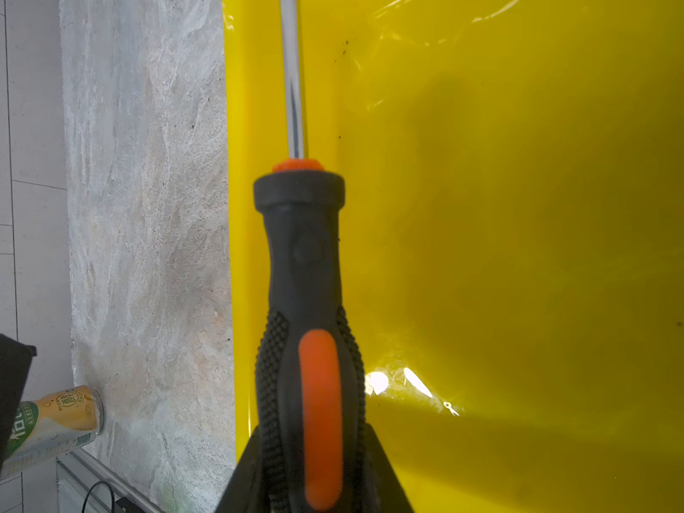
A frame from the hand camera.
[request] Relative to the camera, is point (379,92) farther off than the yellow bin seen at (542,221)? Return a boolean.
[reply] true
